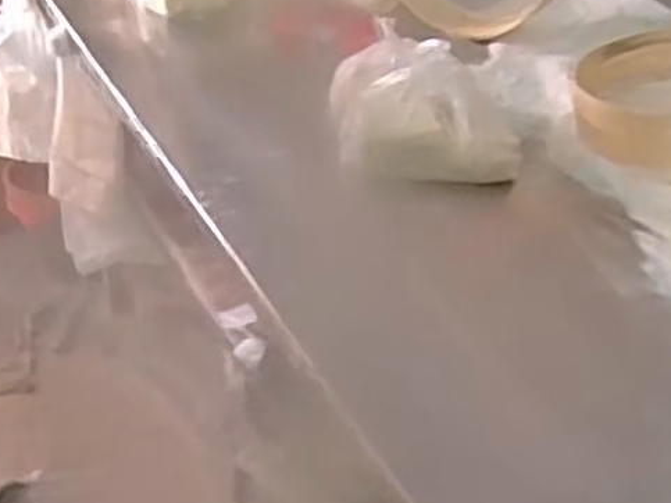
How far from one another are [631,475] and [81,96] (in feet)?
3.552

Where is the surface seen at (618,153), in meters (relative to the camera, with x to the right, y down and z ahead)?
(0.337, -0.116, 1.144)

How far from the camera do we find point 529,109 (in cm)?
128.8

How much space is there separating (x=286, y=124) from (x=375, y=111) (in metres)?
0.197

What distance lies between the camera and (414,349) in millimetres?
942

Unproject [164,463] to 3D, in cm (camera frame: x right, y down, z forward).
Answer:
(-31.8, 39.7, 190.7)

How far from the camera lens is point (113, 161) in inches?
64.07

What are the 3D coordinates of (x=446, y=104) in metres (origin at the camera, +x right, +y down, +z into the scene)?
(0.128, -0.169, 1.126)

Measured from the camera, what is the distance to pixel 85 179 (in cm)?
169.1

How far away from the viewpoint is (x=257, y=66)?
1536 millimetres

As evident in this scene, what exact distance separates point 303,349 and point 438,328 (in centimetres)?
13.2

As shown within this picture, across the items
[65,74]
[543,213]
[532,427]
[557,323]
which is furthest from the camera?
[65,74]

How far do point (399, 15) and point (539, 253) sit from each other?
636 mm

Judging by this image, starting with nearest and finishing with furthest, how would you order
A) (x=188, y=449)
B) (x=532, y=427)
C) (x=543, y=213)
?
(x=532, y=427) < (x=543, y=213) < (x=188, y=449)

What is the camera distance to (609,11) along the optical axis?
1.517 m

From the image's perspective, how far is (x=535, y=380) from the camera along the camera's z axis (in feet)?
2.874

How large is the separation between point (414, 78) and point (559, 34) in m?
0.565

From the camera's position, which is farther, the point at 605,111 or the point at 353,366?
the point at 605,111

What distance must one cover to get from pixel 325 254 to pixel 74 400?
1118 millimetres

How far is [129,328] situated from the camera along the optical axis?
7.081 feet

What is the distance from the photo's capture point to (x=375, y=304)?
39.43 inches

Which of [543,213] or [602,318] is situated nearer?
[602,318]

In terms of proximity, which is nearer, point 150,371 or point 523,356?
point 523,356
